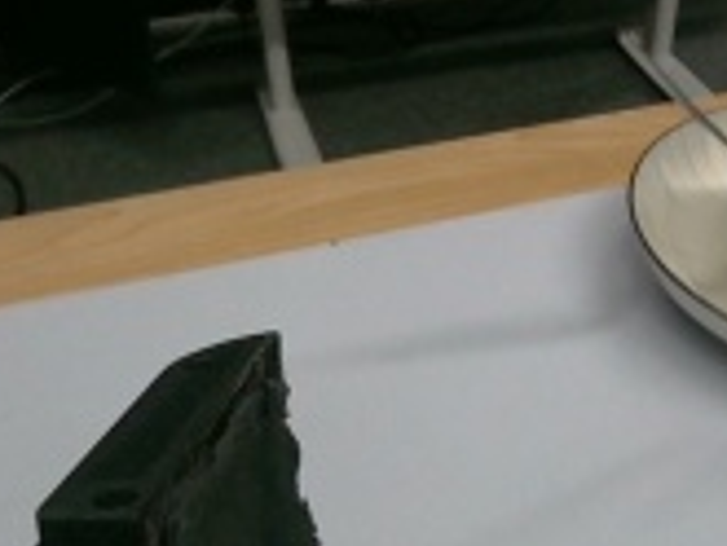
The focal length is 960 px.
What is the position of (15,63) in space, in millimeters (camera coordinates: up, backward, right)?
(399, -2004, -664)

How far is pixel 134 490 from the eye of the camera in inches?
2.90

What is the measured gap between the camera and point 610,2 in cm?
218.5

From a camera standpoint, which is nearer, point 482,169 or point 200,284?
point 200,284

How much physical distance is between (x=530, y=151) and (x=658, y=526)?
0.26 metres

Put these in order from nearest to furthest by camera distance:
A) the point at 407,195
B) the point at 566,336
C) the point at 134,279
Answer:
the point at 566,336, the point at 134,279, the point at 407,195

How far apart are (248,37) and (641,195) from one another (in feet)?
6.12

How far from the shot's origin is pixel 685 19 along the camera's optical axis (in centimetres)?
209.8

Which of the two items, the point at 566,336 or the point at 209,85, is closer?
the point at 566,336

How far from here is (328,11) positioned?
220.3 cm

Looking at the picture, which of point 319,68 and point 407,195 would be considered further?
point 319,68

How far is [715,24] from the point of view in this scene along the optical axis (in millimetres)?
2079

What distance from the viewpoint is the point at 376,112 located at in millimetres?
1821

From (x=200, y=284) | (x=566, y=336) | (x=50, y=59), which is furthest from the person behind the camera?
(x=50, y=59)

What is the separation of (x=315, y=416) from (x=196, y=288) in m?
0.09

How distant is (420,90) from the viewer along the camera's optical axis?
188.8 centimetres

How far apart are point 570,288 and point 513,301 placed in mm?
24

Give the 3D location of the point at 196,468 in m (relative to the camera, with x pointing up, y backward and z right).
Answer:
(-0.016, -0.080, -0.014)

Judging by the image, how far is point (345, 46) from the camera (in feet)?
6.77

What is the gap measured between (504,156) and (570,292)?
0.464 feet

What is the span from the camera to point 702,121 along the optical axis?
0.39 meters

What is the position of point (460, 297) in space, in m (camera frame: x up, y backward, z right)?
(-0.009, -0.362, 0.037)

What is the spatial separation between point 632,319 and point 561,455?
0.243 feet
